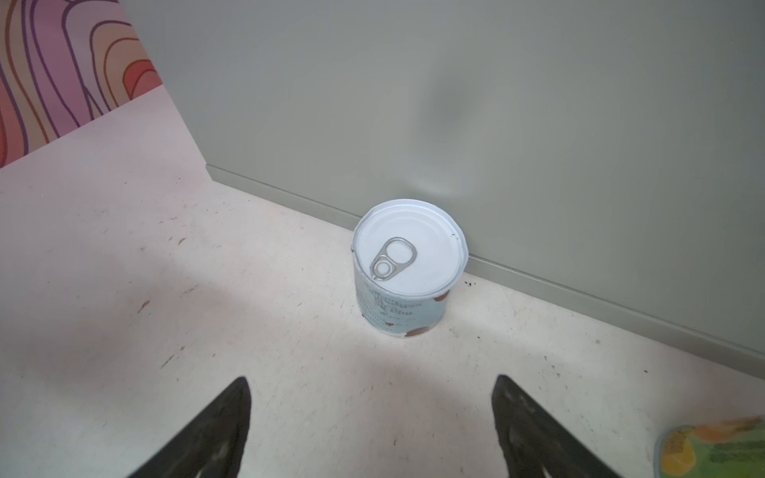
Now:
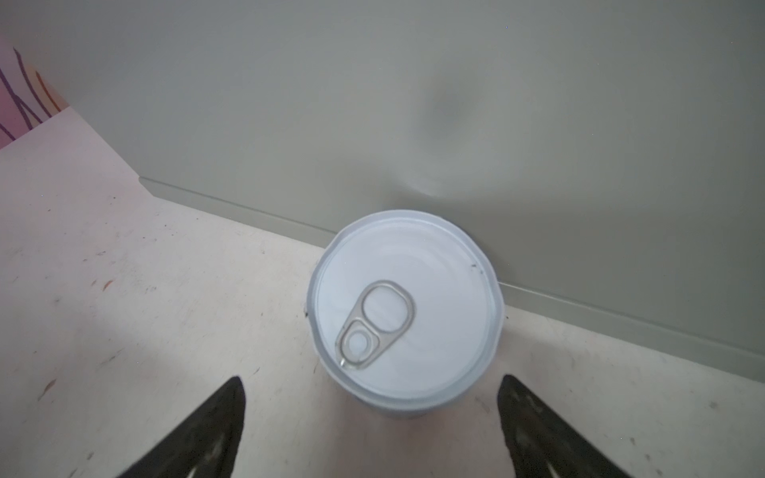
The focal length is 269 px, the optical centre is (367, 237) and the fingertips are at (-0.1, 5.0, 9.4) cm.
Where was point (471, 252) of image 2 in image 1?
[452, 228]
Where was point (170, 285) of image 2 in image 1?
[231, 244]
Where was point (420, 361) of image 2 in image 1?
[419, 278]
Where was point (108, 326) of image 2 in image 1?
[185, 268]
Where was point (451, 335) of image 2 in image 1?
[437, 268]
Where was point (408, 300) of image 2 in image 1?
[413, 248]
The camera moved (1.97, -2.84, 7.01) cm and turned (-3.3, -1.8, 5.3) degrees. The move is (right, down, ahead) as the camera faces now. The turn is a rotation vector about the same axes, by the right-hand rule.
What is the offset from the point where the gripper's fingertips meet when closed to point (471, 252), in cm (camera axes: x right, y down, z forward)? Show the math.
Match in image 1: (452, 228)
Lens distortion: small
With the camera's turn undone = (452, 228) rotated by (3.3, 1.8, -5.3) degrees = (460, 204)
Parallax in y = 204 - 252 = -48 px
Pixels from centre = 204 - 237 = -33 px
Depth = (focal length * move down - pixels from centre * move ahead) / parallax = (269 * (-2.84) - (-33) * 7.01) / (-48) = (-763.96 - (-231.33)) / (-48) = -532.63 / (-48) = 11.1 cm
Right of the camera = (x - centre x) * depth / focal length = (471 - 367) * 11.1 / 269 = 4.3 cm
Down from the camera = (y - centre y) * depth / focal length = (252 - 237) * 11.1 / 269 = 0.6 cm
From the fingertips = (right, down, depth) - fingertips = (4.3, 0.6, 11.1) - (-0.1, 5.0, 9.4) = (4.4, -4.4, 1.7) cm
If I closed now, would that point be between the fingertips? no
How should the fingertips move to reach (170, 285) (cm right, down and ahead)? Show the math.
Match in image 1: (231, 244)
Lens distortion: small
With the camera's turn undone = (231, 244) rotated by (3.3, 1.8, -5.3) degrees = (242, 240)
Parallax in x = 242 - 170 = 72 px
Pixels from centre = 242 - 367 = -125 px
Depth = (focal length * move right - pixels from centre * move ahead) / parallax = (269 * 1.97 - (-125) * 7.01) / 72 = (529.93 - (-876.25)) / 72 = 1406.18 / 72 = 19.5 cm
Right of the camera: about -14.2 cm
Down from the camera: about 3.2 cm
From the fingertips = (right, down, depth) - fingertips = (-14.2, 3.2, 19.5) - (-0.1, 5.0, 9.4) = (-14.1, -1.8, 10.1) cm
If I closed now, would that point be between the fingertips? no
